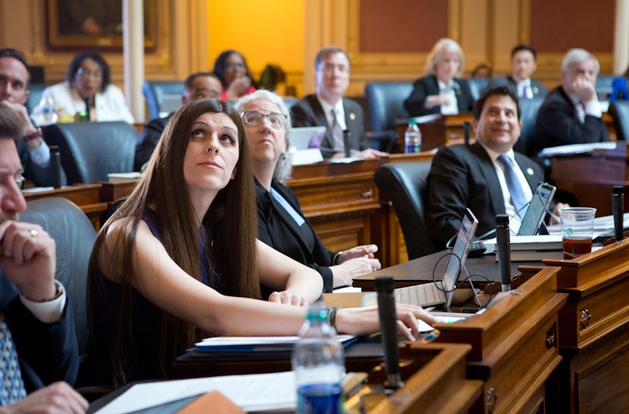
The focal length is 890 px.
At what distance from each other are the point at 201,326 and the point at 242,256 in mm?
418

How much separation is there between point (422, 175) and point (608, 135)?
288cm

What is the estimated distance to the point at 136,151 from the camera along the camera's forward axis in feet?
15.6

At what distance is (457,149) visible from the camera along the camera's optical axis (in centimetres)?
383

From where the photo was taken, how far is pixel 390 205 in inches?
197

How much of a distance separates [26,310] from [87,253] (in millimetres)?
616

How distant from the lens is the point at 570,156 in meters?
5.35

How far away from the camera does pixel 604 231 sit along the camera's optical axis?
320 centimetres

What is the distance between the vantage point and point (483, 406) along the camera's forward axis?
169 cm

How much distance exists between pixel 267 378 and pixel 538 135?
16.9 feet

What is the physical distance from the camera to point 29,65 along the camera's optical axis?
29.1ft

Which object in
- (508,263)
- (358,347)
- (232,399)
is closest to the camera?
(232,399)

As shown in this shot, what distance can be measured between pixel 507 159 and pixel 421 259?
3.77ft

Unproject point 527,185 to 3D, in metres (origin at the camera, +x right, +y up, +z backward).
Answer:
(0.95, 0.10, -3.96)

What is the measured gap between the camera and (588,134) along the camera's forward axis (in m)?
6.15

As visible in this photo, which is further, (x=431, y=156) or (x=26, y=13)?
(x=26, y=13)

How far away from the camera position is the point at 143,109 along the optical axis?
25.5ft

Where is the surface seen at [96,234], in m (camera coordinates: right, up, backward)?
(-0.58, -0.07, -2.39)

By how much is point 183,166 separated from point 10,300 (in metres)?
0.72

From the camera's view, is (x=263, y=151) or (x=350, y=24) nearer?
(x=263, y=151)

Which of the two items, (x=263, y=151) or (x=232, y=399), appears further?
(x=263, y=151)

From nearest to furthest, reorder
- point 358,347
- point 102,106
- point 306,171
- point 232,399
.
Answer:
point 232,399 < point 358,347 < point 306,171 < point 102,106

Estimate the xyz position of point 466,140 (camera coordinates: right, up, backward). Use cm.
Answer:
(86, 38, -506)
